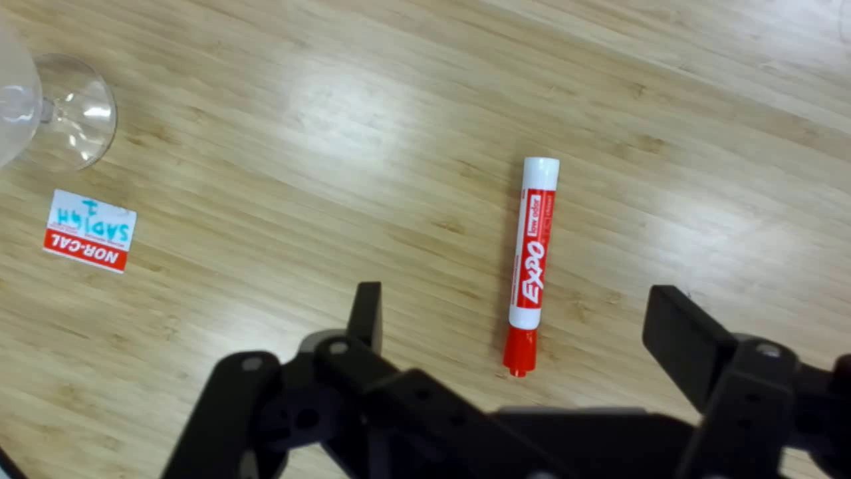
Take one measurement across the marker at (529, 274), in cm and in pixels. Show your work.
Physical size: about 12.2 cm
Endpoints: (519, 377), (542, 157)
Size in pixels = sqrt((542 - 519)^2 + (377 - 157)^2) = 221 px
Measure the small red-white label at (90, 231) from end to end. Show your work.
Physical size: about 5.1 cm
Endpoints: (48, 219), (130, 243)
Size in pixels = sqrt((130 - 48)^2 + (243 - 219)^2) = 85 px
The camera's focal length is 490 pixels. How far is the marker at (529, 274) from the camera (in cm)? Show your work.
Depth = focal length * physical size / size in pixels = 490 * 12.2 / 221 = 27.0 cm
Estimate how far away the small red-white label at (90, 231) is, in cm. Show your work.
Depth = focal length * physical size / size in pixels = 490 * 5.1 / 85 = 29.4 cm
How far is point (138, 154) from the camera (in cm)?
28.0
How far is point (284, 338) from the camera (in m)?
0.290
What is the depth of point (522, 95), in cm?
27.0
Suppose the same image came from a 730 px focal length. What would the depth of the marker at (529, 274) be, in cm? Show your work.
Depth = focal length * physical size / size in pixels = 730 * 12.2 / 221 = 40.3 cm
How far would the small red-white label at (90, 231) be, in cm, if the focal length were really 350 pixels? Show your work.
Depth = focal length * physical size / size in pixels = 350 * 5.1 / 85 = 21.0 cm
